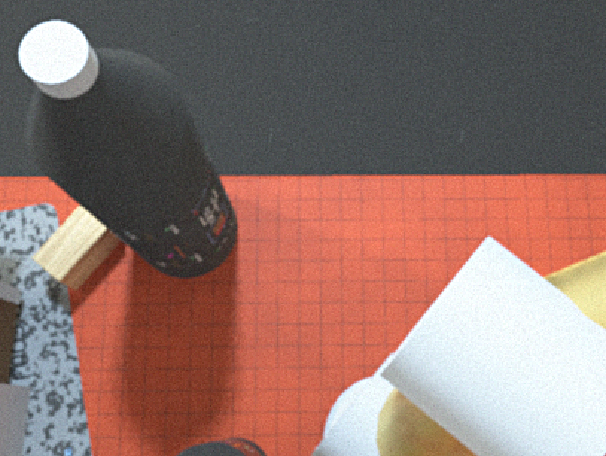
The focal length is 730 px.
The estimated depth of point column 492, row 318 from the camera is 28.0 cm.
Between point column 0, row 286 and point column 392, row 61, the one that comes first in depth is point column 0, row 286.
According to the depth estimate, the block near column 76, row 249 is 59.5 cm from the camera.
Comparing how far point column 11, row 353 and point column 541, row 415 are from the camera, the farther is point column 11, row 353.
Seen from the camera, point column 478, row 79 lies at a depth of 135.7 cm.
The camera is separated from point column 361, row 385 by 56.7 cm.
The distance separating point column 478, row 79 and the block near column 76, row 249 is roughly 96.1 cm.
